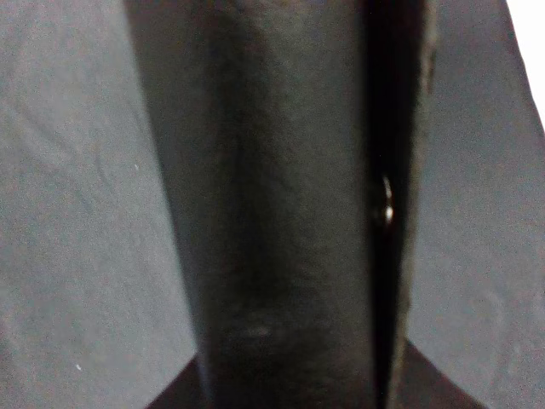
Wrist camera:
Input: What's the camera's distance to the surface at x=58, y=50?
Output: About 28.7cm.
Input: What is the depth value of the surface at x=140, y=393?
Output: About 28.4cm.
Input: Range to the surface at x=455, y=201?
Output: About 28.8cm.
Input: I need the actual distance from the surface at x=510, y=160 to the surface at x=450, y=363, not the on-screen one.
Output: About 11.6cm.
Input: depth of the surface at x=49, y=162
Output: About 28.6cm.
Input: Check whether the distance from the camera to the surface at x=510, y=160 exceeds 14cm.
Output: Yes.
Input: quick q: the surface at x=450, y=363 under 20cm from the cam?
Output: No.
